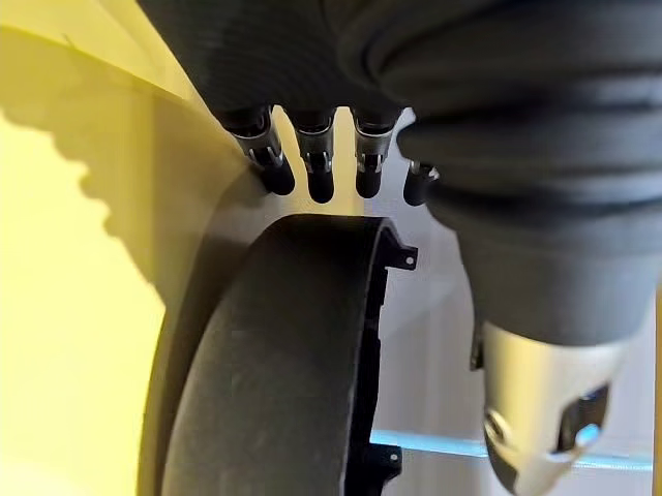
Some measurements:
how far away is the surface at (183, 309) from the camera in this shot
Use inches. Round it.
4 inches
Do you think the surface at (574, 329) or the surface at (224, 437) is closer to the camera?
the surface at (574, 329)
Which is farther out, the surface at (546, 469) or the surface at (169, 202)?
the surface at (169, 202)
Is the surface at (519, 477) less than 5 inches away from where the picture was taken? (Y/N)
Y
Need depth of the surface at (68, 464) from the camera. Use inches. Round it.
3 inches
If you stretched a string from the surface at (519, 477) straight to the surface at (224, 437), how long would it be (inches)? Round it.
3 inches
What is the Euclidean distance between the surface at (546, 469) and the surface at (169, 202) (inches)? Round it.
5 inches
